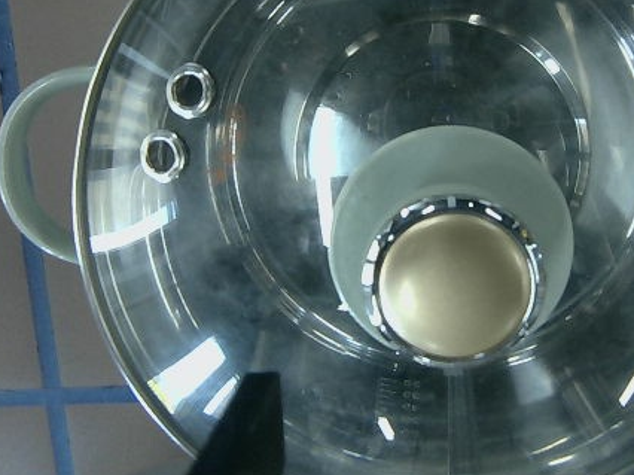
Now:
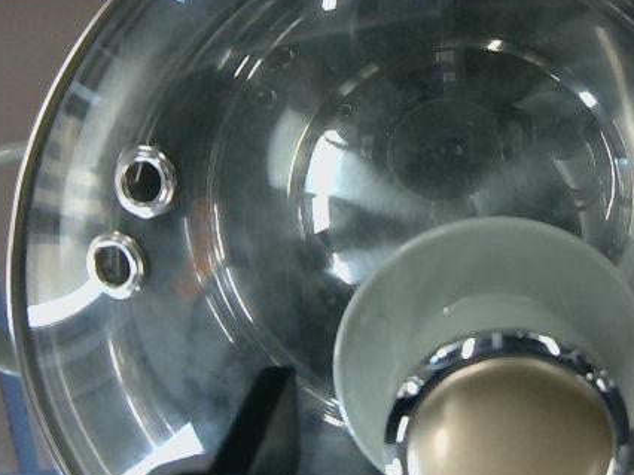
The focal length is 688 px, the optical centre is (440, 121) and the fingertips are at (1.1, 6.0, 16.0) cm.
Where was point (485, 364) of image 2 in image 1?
[442, 217]
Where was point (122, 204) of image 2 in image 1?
[171, 107]
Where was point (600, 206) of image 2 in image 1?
[562, 162]
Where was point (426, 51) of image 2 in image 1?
[417, 22]
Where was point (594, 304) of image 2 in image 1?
[531, 198]
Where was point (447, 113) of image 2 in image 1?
[434, 74]
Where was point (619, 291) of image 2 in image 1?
[553, 191]
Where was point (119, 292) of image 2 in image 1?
[163, 177]
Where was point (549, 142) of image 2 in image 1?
[520, 105]
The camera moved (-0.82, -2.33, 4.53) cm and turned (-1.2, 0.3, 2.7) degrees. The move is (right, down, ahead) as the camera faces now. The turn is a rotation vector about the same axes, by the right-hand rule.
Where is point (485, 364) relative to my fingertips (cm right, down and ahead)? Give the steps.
Match in image 1: (442, 217)
Lens distortion: small
Corrected for the turn = (442, 217) rotated by (1.2, -0.3, -2.7) degrees = (443, 202)
Disparity in y = 202 − 364 = -162 px
Pixels from centre = 202 − 121 = 81 px
Depth = (focal length × move down − pixels from centre × move ahead) ÷ disparity = (688 × (-2.33) − 81 × 4.53) ÷ (-162) = (-1603.04 − 366.93) ÷ (-162) = -1969.97 ÷ (-162) = 12.2 cm
Right of the camera = (x − centre x) × depth ÷ focal length = (485 − 440) × 12.2 ÷ 688 = 0.8 cm
Down from the camera = (y − centre y) × depth ÷ focal length = (364 − 121) × 12.2 ÷ 688 = 4.3 cm
Offset = (right, down, depth) − fingertips = (0.8, 4.3, 12.2) − (1.1, 6.0, 16.0) = (-0.3, -1.7, -3.8) cm
Would closing now pinch that exact spot? no
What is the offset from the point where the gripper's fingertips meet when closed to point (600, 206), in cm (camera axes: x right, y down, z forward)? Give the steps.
Match in image 1: (562, 162)
Lens distortion: small
Corrected for the turn = (562, 162) rotated by (1.2, -0.3, -2.7) degrees = (560, 142)
Disparity in y = 142 − 206 = -64 px
Pixels from centre = 142 − 121 = 21 px
Depth = (focal length × move down − pixels from centre × move ahead) ÷ disparity = (688 × (-2.33) − 21 × 4.53) ÷ (-64) = (-1603.04 − 95.13) ÷ (-64) = -1698.17 ÷ (-64) = 26.5 cm
Right of the camera = (x − centre x) × depth ÷ focal length = (600 − 440) × 26.5 ÷ 688 = 6.2 cm
Down from the camera = (y − centre y) × depth ÷ focal length = (206 − 121) × 26.5 ÷ 688 = 3.3 cm
Offset = (right, down, depth) − fingertips = (6.2, 3.3, 26.5) − (1.1, 6.0, 16.0) = (5.1, -2.7, 10.5) cm
Would closing now pinch that exact spot? no
